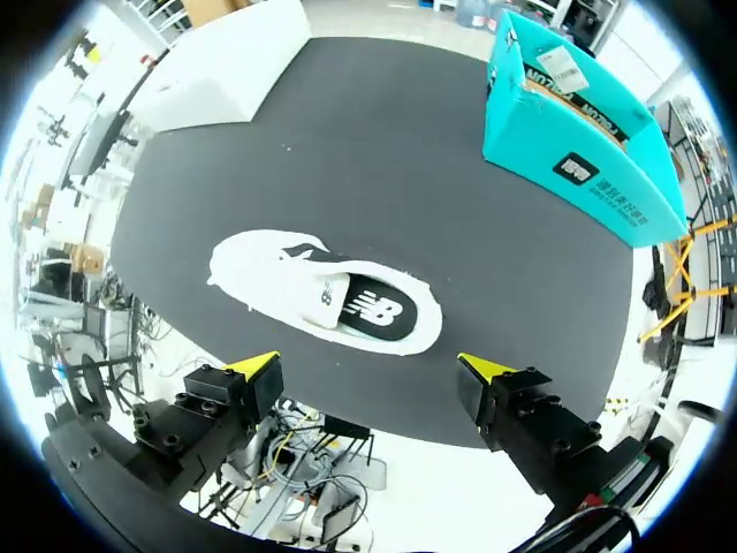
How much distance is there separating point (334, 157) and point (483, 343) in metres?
0.330

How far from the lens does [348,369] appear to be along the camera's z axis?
296 millimetres

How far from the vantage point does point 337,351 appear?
29.9 centimetres

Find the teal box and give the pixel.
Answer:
(575,115)

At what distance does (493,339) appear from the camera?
0.284 metres

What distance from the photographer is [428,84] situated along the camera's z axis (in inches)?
12.94

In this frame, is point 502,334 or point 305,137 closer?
point 502,334

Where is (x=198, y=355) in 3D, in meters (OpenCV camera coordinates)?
(-1.010, 0.490, 1.110)

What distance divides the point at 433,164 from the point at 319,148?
6.68 inches

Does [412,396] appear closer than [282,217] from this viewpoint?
Yes

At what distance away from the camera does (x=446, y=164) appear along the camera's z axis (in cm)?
31.1

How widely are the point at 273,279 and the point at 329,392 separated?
17.0 centimetres

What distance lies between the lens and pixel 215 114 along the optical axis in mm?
321

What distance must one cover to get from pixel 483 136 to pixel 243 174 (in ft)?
1.276

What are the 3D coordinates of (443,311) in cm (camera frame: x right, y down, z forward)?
(9.2, 5.0, 29.3)

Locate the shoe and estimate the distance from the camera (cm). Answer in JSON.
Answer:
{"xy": [329, 298], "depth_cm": 22.7}

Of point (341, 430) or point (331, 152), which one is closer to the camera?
point (331, 152)

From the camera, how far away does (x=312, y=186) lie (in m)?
0.322

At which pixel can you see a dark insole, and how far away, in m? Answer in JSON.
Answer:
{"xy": [375, 310], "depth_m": 0.257}

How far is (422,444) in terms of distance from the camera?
0.944 metres
